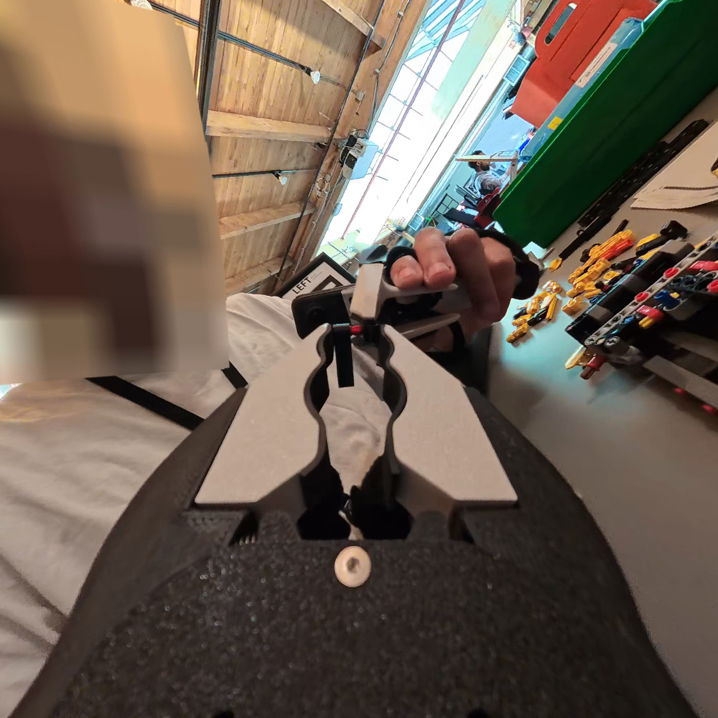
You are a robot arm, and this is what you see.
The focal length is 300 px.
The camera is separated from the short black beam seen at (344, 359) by 141 millimeters.
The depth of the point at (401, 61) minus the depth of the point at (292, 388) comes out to 4008 millimeters.
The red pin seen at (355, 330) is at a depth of 141 millimeters.
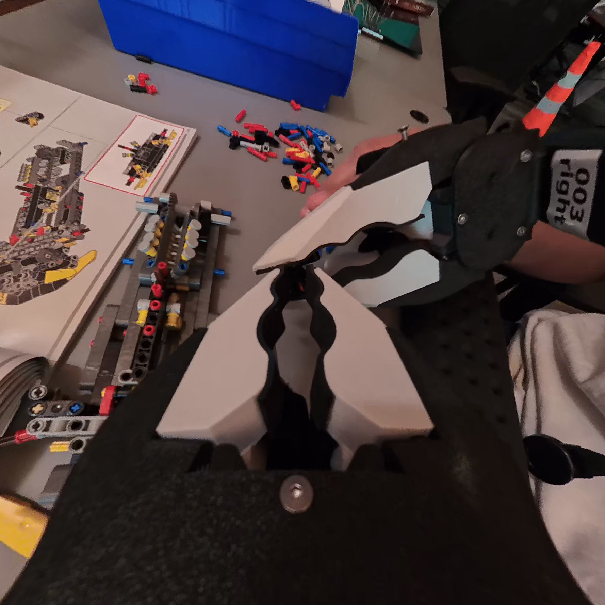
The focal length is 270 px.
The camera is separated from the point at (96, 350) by 165 millimeters.
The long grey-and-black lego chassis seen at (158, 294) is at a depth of 163 millimeters.
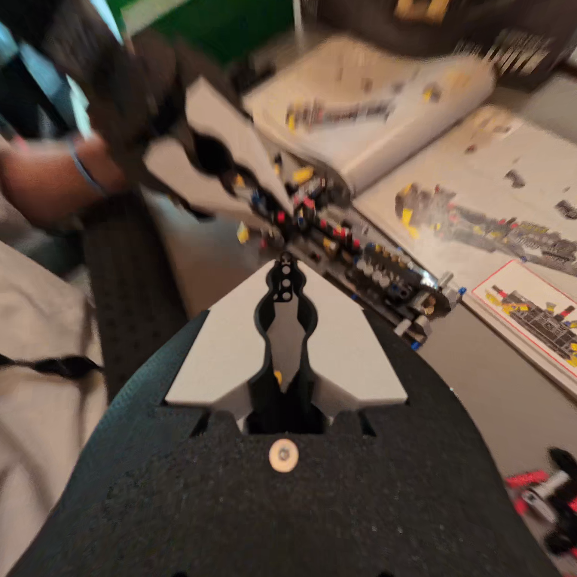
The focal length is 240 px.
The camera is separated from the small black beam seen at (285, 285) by 137 millimeters.
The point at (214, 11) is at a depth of 365 millimeters.
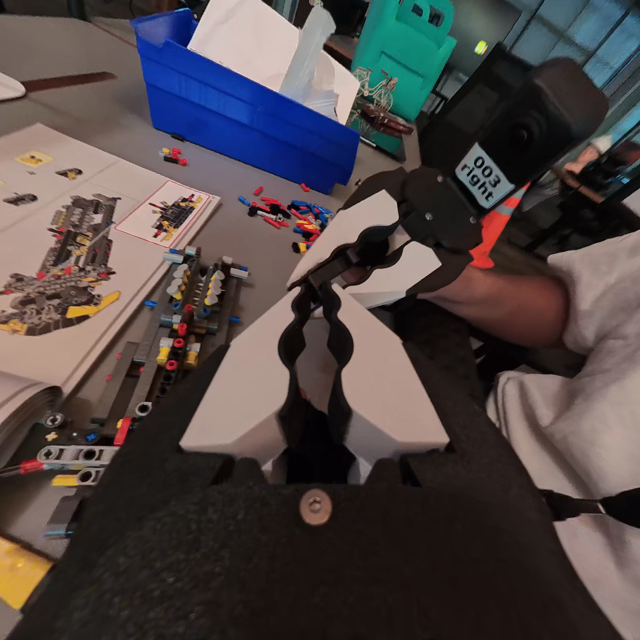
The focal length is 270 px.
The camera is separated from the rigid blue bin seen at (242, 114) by 353 millimeters.
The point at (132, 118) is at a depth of 366 millimeters.
